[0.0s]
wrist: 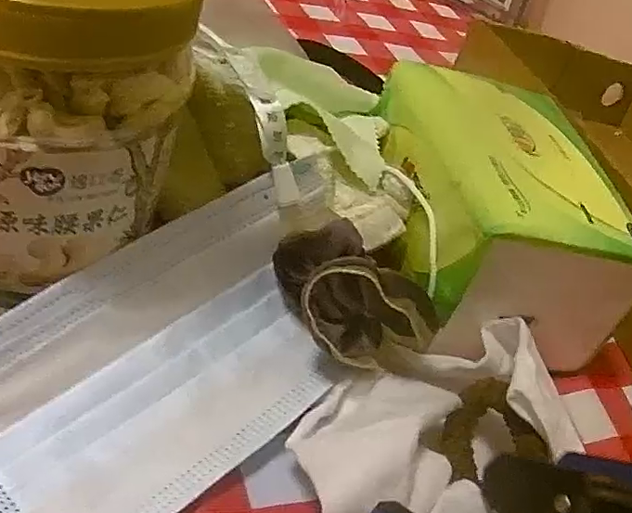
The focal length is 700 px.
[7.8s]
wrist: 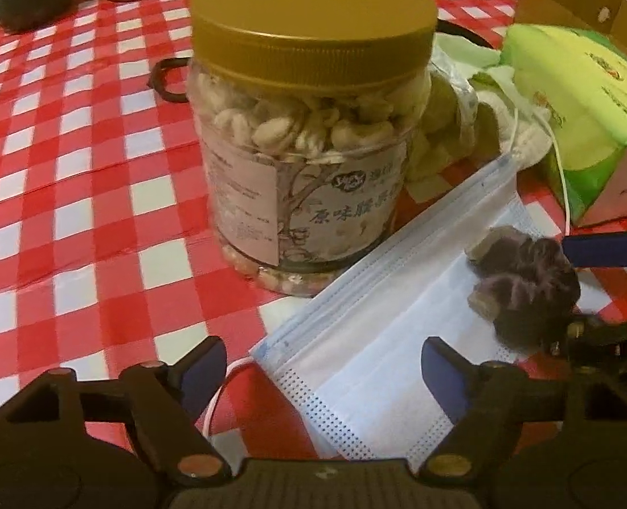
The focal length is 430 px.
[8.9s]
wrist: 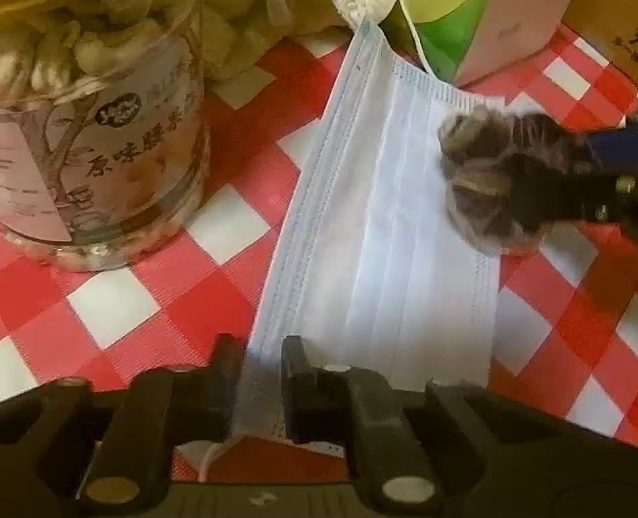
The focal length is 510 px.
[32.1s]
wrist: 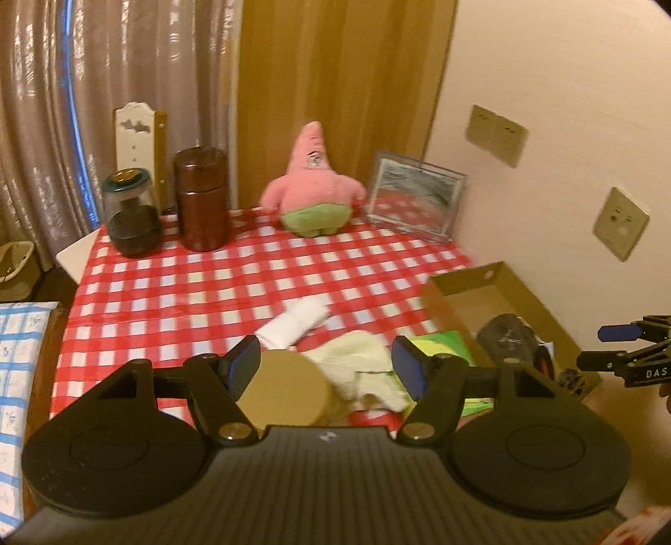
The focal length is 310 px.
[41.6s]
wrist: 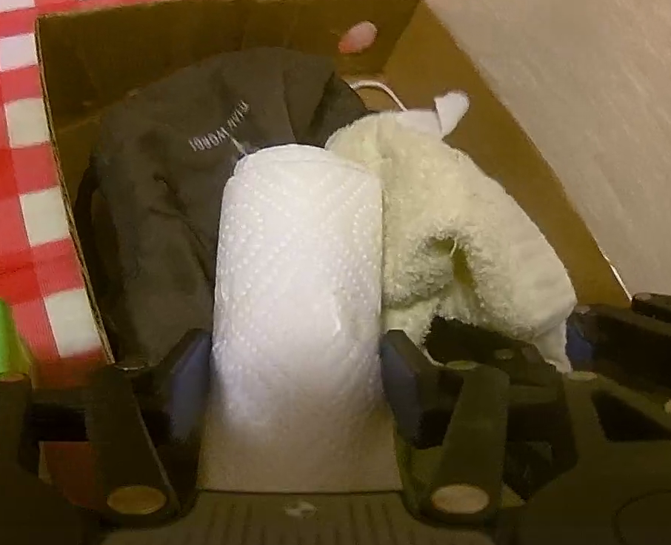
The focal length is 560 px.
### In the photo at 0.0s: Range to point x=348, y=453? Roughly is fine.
20 cm

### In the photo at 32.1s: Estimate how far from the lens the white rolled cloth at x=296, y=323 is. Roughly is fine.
49 cm

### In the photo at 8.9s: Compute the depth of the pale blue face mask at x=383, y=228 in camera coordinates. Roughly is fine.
20 cm

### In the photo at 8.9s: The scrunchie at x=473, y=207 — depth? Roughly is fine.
19 cm

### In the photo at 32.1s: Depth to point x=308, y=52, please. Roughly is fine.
56 cm

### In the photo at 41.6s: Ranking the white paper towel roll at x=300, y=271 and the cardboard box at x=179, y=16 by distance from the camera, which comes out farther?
the cardboard box

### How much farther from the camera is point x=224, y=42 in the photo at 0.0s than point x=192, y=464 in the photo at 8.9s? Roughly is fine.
12 cm

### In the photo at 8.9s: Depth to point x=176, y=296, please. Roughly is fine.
18 cm

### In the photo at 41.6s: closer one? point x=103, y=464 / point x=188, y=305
point x=103, y=464

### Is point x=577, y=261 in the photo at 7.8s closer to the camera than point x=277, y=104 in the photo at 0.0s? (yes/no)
yes

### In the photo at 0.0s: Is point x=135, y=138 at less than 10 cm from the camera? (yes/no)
no

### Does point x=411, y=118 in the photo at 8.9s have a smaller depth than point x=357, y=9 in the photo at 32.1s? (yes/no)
yes

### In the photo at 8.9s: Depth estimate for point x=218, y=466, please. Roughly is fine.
16 cm

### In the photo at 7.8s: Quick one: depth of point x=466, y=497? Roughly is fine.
5 cm

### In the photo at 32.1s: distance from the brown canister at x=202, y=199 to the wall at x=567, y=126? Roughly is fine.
69 cm

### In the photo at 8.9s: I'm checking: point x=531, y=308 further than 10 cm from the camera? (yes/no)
yes

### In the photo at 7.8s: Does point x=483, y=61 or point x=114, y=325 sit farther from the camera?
point x=483, y=61

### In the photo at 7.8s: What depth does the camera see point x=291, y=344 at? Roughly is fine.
19 cm

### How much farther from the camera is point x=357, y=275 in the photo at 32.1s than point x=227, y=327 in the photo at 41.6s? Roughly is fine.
47 cm

